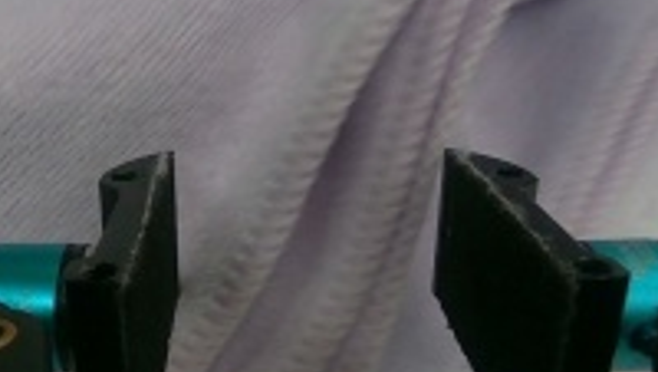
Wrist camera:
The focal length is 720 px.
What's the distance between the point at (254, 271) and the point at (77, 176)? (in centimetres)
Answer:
They're about 5.8 centimetres apart.
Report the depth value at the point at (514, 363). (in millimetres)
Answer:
I'd say 86 millimetres.
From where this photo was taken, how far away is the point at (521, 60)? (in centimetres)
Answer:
Approximately 17.0 centimetres.
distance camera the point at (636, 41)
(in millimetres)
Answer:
Roughly 166 millimetres.
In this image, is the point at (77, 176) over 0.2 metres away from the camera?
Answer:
no
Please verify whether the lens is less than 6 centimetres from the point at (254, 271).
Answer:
no
